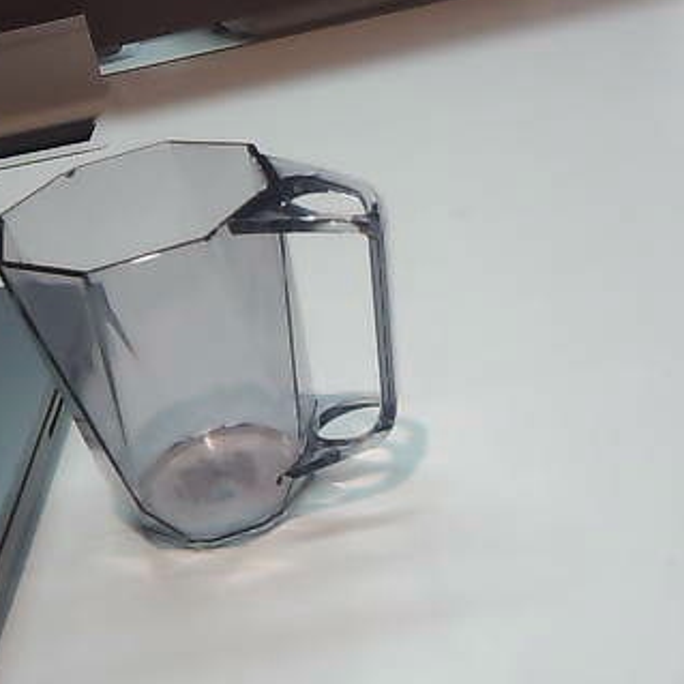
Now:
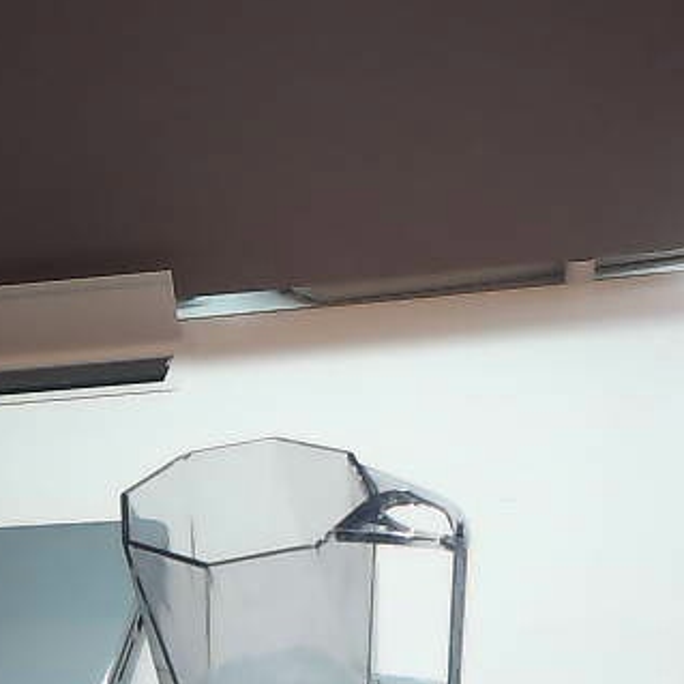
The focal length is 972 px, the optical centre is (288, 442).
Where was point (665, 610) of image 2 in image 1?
[627, 298]
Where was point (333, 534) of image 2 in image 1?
[226, 225]
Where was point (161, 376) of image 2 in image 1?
[87, 136]
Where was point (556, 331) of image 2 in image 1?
[515, 32]
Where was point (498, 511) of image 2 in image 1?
[450, 224]
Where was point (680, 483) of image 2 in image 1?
[647, 170]
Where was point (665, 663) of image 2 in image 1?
[625, 350]
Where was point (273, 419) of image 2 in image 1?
hidden
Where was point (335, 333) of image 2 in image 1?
[274, 67]
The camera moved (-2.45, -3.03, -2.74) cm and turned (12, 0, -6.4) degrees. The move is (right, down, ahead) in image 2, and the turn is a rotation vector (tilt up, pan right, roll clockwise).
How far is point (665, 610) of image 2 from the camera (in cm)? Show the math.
Same point in image 1: (627, 298)
Lens distortion: small
With the camera's turn undone = (627, 298) rotated by (-12, 0, 6.4) degrees = (628, 541)
Shift in y = 541 - 610 = -69 px
Pixels from centre = 541 - 442 = 99 px
Depth = (focal length * move down - pixels from centre * move ahead) / shift = (972 * (-3.03) - 99 * (-2.74)) / (-69) = (-2945.16 - (-271.26)) / (-69) = -2673.9 / (-69) = 38.8 cm
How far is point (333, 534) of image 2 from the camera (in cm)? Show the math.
Same point in image 1: (226, 225)
Lens distortion: small
With the camera's turn undone = (226, 225) rotated by (-12, 0, 6.4) degrees = (240, 426)
Shift in y = 426 - 534 = -108 px
Pixels from centre = 426 - 442 = -16 px
Depth = (focal length * move down - pixels from centre * move ahead) / shift = (972 * (-3.03) - (-16) * (-2.74)) / (-108) = (-2945.16 - 43.84) / (-108) = -2989 / (-108) = 27.7 cm
